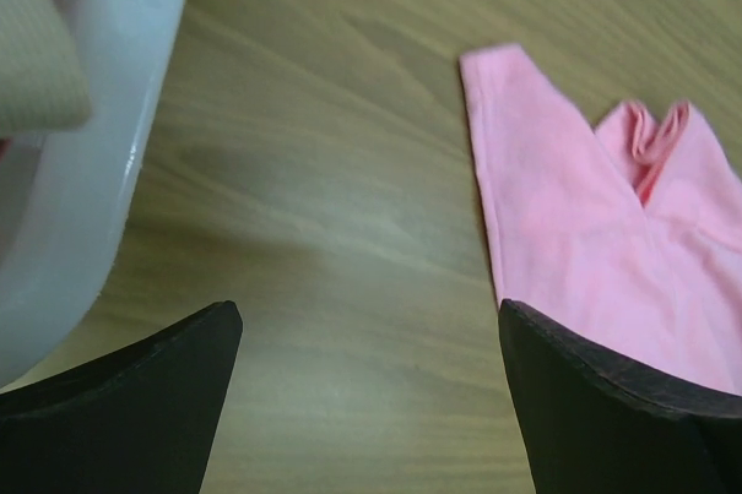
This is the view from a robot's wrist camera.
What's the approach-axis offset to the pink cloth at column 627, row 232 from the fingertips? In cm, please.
11.8 cm.
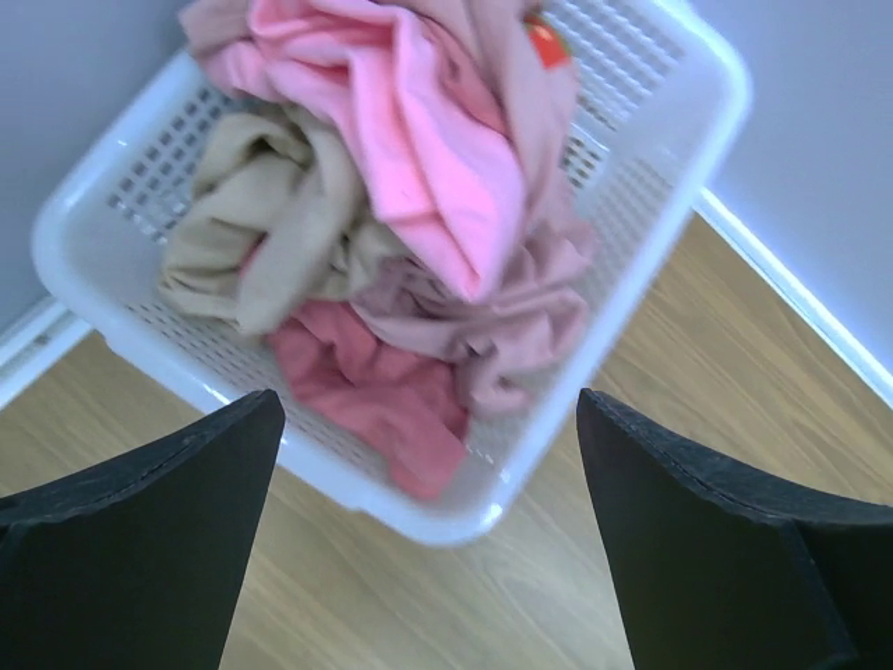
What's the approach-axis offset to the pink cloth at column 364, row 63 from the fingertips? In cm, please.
13.4 cm.
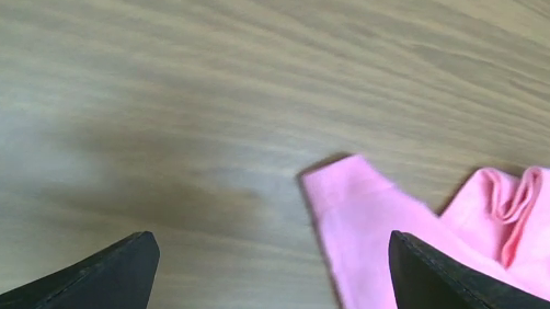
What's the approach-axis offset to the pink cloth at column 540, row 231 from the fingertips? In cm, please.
7.8 cm.
